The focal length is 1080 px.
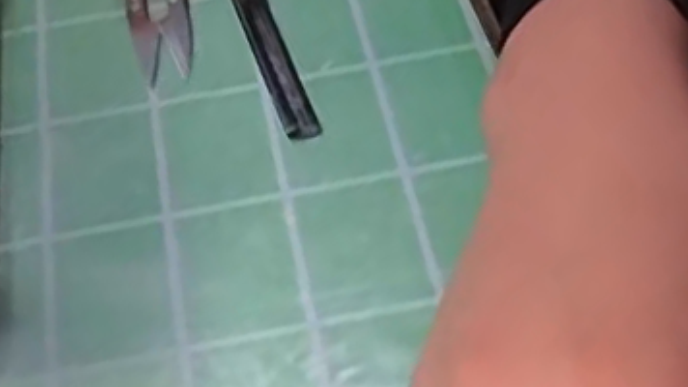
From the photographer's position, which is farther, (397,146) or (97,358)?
(397,146)

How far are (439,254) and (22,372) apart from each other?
0.127 m

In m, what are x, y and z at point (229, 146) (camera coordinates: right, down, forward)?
(-0.038, -0.016, 0.355)

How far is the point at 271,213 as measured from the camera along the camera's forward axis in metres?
0.340

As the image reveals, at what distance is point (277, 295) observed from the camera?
32.3 cm

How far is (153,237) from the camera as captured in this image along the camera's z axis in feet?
1.103

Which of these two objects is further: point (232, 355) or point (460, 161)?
point (460, 161)

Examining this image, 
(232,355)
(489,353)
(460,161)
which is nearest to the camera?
(489,353)

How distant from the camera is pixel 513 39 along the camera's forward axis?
308mm

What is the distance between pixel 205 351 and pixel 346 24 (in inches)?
5.18

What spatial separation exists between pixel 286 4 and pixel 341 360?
0.139 m

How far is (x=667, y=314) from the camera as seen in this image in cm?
21.2

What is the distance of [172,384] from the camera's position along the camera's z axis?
12.19 inches

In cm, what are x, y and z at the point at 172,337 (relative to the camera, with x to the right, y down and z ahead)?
(-5.0, 4.2, 31.6)

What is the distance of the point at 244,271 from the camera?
32.9cm

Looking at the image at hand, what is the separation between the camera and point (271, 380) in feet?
1.009

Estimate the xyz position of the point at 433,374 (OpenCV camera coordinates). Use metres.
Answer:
(0.019, 0.039, 0.236)

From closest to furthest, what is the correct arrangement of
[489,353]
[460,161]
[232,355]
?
[489,353] < [232,355] < [460,161]

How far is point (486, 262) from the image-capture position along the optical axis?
248 mm

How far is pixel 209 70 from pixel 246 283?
0.085m

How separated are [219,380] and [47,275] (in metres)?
0.066

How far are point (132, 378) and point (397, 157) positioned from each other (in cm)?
10.8

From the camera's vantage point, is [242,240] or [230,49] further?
[230,49]
